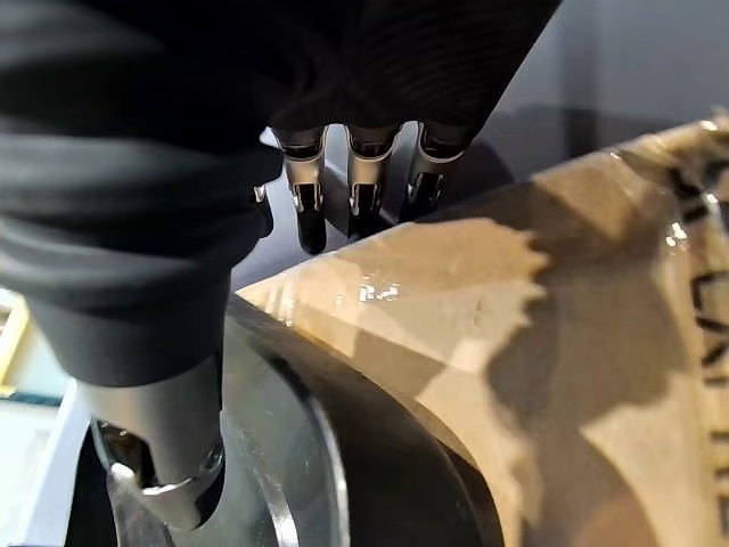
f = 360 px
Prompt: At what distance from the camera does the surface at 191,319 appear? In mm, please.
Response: 64 millimeters

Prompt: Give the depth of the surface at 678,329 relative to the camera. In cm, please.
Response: 12.3 centimeters

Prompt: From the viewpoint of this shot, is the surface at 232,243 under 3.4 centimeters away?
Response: No

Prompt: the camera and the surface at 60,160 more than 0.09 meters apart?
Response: No

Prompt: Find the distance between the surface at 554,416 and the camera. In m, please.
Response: 0.139 meters

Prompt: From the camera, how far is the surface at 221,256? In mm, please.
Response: 61 millimeters

